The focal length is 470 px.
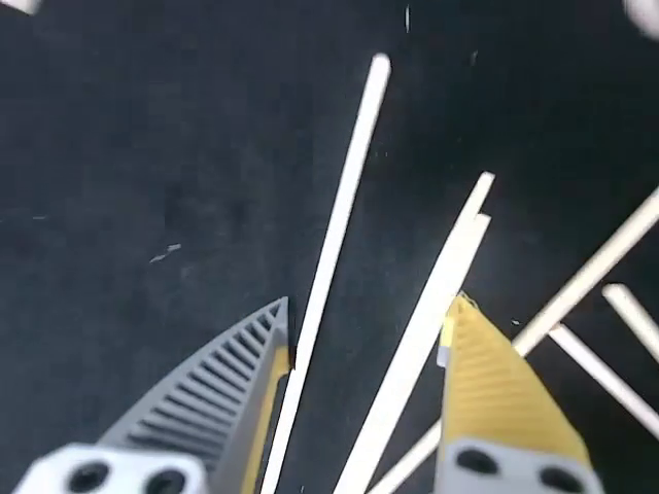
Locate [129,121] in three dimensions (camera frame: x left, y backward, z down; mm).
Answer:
(64, -159, -40)

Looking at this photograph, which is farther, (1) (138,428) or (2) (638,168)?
(2) (638,168)

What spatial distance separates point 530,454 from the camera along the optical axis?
7.6 centimetres

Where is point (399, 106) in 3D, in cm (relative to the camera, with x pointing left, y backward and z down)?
(-2.6, -15.1, -4.3)

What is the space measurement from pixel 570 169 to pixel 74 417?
0.21 metres

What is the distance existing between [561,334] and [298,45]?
0.14m

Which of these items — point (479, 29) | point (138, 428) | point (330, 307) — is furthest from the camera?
point (330, 307)

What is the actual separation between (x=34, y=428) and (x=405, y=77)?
0.674 ft

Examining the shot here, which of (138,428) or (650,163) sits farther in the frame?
(650,163)

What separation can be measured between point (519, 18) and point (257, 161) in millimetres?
92

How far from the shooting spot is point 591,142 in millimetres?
150

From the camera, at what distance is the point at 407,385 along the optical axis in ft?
0.59

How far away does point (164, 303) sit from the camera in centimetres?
17.7

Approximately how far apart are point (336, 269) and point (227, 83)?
7.3cm

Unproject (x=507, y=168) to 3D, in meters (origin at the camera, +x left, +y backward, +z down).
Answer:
(-0.062, -0.154, -0.024)

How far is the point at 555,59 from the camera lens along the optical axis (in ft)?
0.47

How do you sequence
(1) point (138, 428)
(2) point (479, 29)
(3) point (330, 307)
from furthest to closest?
1. (3) point (330, 307)
2. (2) point (479, 29)
3. (1) point (138, 428)

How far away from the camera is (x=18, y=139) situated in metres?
0.16

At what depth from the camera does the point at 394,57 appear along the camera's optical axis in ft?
0.48

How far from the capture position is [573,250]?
160mm

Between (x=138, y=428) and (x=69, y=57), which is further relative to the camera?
(x=69, y=57)

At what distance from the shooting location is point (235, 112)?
15.6 centimetres

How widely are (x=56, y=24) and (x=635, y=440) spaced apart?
0.26 meters
